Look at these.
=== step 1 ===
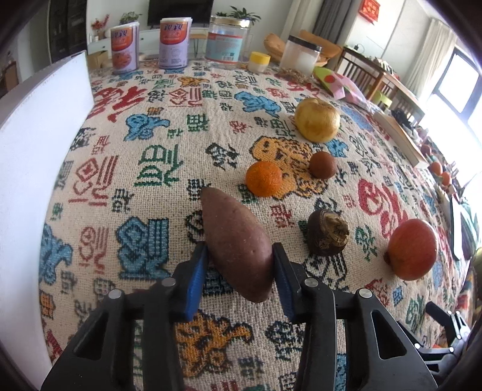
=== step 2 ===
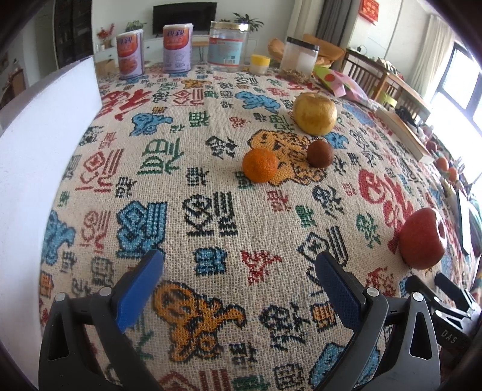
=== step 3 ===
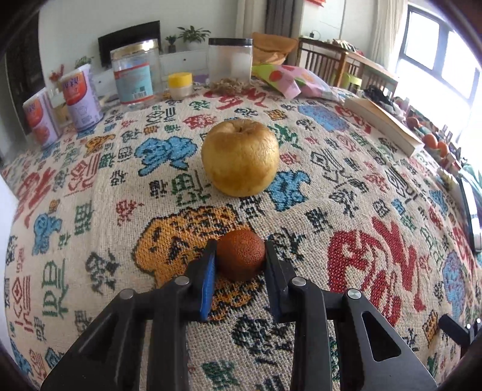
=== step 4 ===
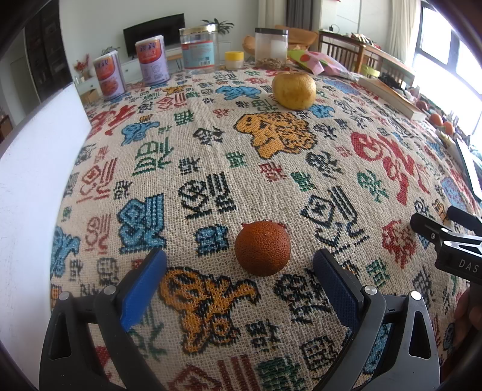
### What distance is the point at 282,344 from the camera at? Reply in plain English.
Somewhere near 0.079 m.

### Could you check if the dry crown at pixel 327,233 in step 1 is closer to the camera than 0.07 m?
No.

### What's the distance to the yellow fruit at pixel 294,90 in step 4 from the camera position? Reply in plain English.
It's about 0.204 m away.

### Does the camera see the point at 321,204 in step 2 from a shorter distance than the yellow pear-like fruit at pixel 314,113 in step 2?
Yes.

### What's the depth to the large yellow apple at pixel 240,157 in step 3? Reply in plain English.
Close to 0.125 m.

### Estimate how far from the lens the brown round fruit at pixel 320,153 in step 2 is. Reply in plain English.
0.183 m.

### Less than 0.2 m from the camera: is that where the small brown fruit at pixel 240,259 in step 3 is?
Yes.

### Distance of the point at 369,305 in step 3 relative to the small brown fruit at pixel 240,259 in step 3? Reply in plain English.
roughly 0.072 m

